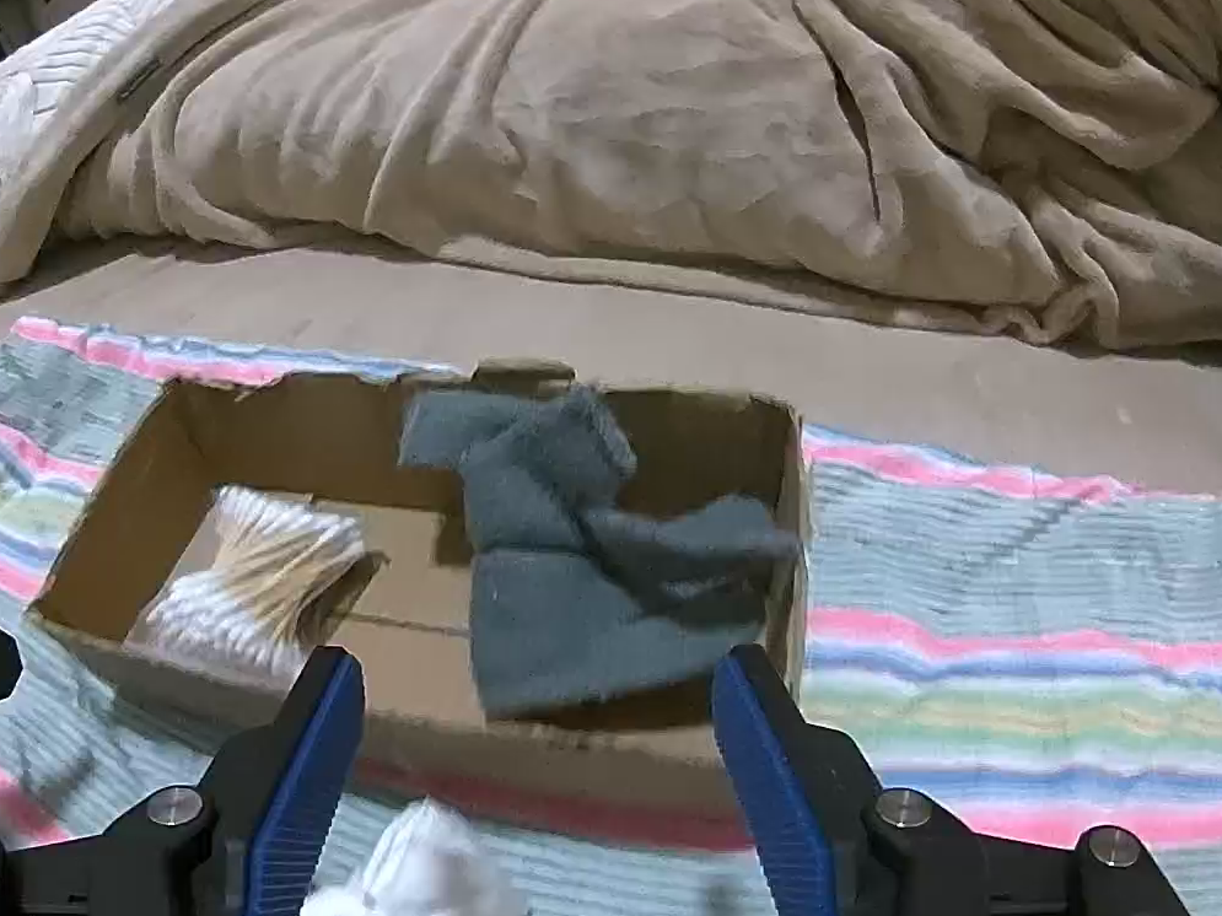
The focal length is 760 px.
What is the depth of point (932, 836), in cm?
6.8
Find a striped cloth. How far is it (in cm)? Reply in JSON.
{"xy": [1043, 652], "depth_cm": 22.6}
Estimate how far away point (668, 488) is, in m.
0.27
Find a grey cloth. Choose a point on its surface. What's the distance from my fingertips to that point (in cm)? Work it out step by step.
Where the fingertips would meet: at (545, 670), depth ~ 12.9 cm
Grey cloth: at (593, 602), depth ~ 23.0 cm
Ahead = object depth - fingertip depth = 23.0 - 12.9 = 10.1 cm
Right of the fingertips ~ 1.6 cm
Down from the fingertips ~ 0.7 cm
Straight-line distance = sqrt(ahead**2 + right**2 + down**2) = sqrt(10.1**2 + 1.6**2 + 0.7**2) = 10.2 cm
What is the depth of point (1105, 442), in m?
0.33
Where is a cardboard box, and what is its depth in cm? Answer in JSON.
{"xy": [313, 436], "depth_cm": 29.8}
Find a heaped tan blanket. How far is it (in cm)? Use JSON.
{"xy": [989, 42], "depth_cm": 31.4}
